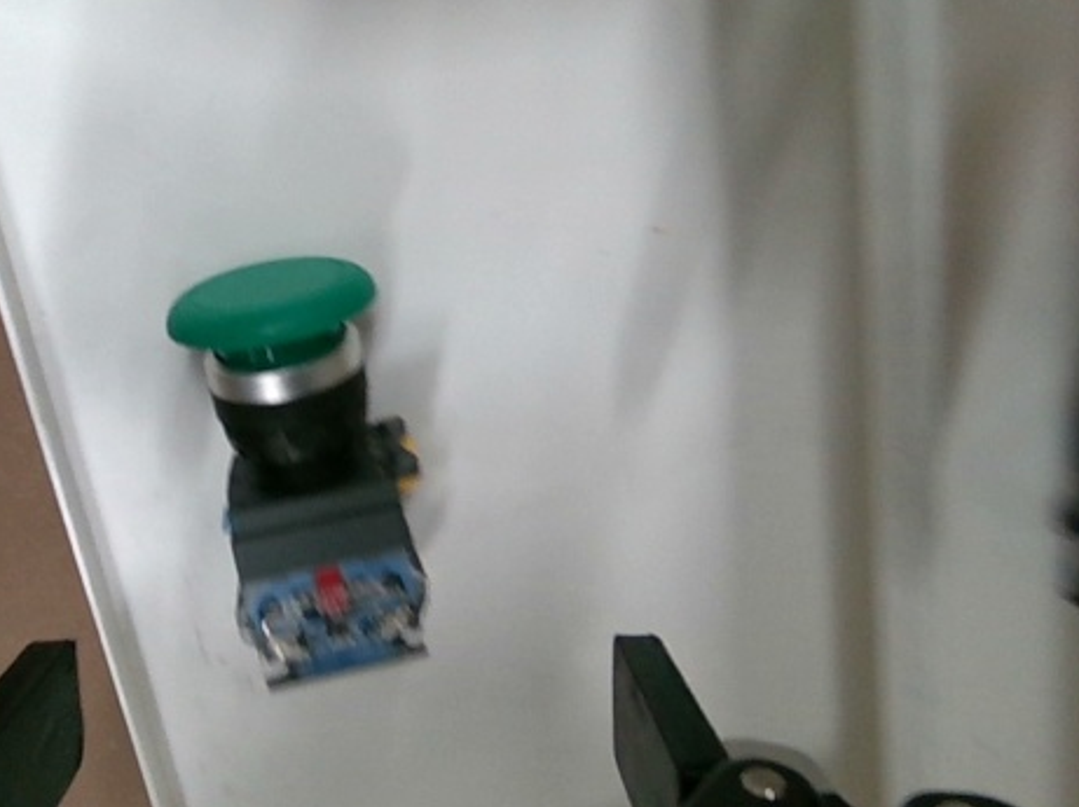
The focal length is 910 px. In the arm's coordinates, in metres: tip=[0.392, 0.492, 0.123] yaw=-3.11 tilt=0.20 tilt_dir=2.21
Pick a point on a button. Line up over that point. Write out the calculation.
Button: pixel (296, 438)
Going straight down, the gripper lands at: (339, 588)
Error right in the picture ≈ -0.007 m
Error up in the picture ≈ 0.027 m
Picture right, in the arm's axes = (cos(yaw), sin(yaw)) = (cos(-3.11), sin(-3.11)) = (-1.000, -0.032)
Picture up, in the arm's axes = (-sin(yaw), cos(yaw)) = (0.032, -1.000)
Move = error right × picture right + error up × picture up = -0.007 × (-1.000, -0.032) + 0.027 × (0.032, -1.000) = (0.008, -0.027) m
Target = tip + move = (0.392, 0.492) + (0.008, -0.027) = (0.400, 0.465) m
Distance to move = √(0.008² + (-0.027)²) = 0.028 m
Lined up before the move (within 0.02 m)? 0.028 ≥ 0.02, so no
